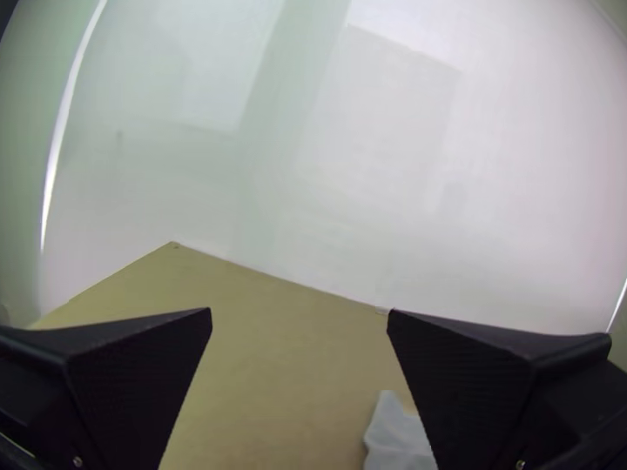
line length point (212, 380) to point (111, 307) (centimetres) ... 15.6
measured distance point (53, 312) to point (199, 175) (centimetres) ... 37.2
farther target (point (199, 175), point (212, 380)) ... point (199, 175)
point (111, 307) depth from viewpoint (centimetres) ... 29.0
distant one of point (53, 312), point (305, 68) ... point (305, 68)
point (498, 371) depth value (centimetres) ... 4.9
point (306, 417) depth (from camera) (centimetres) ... 24.7
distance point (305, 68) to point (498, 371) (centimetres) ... 57.0
